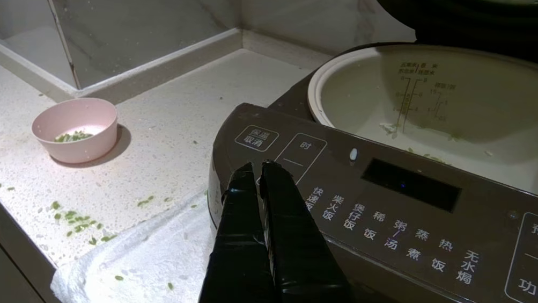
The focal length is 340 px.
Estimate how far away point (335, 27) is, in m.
0.654
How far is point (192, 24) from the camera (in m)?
0.689
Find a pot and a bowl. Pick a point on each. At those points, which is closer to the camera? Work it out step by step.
Pot: at (454, 108), depth ≈ 38.2 cm
Bowl: at (75, 129), depth ≈ 55.1 cm
Depths: 38.2 < 55.1
Closer to the camera: pot
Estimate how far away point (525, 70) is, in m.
0.318
